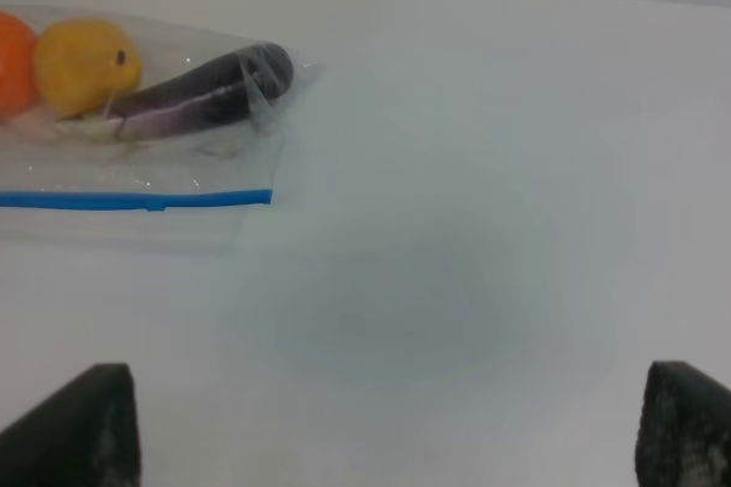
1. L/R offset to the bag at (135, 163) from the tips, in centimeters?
left: 15.3 cm
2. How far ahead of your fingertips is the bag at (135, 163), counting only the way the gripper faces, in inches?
15.9 in
